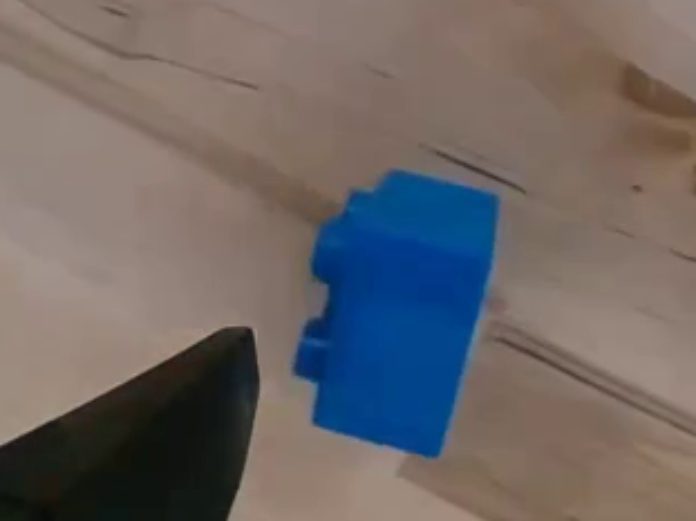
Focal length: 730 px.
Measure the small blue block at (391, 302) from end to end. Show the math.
Actual size ≈ 4.4 cm
Endpoints: (356, 439), (425, 175)
Apparent size = √((425 − 356)² + (439 − 175)²) = 273 px
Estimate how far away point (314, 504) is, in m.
0.15
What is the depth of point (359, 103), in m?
0.12
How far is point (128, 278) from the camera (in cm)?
13.8
